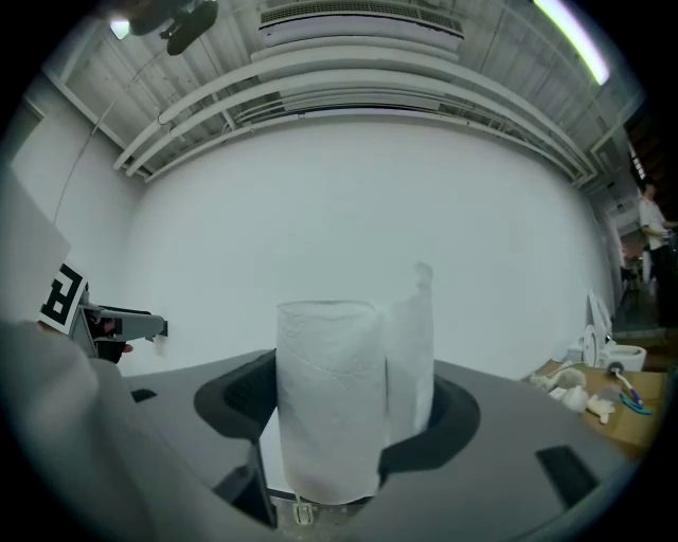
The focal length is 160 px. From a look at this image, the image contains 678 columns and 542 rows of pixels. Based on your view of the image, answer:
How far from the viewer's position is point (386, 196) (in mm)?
739

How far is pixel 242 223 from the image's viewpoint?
0.75m

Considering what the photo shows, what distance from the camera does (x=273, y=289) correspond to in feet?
2.19

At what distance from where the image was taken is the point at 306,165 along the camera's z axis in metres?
0.81

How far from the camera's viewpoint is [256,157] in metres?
0.87

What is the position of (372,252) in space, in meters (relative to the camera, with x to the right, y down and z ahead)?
(0.144, -0.084, 0.677)

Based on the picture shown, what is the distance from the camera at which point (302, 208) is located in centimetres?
74.9

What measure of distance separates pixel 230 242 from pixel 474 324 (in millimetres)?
1252

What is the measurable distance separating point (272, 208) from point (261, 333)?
616 mm

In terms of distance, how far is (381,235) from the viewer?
0.69 metres

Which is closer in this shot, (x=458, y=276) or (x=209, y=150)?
(x=458, y=276)

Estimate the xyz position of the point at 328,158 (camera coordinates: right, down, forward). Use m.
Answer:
(-0.059, -0.665, 0.819)

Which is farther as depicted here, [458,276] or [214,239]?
[214,239]

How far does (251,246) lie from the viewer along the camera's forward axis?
28.40 inches

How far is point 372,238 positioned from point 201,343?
3.260ft

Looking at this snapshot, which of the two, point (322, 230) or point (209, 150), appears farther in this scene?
point (209, 150)

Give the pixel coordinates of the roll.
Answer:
(329, 396)

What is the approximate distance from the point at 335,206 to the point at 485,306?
87.2cm
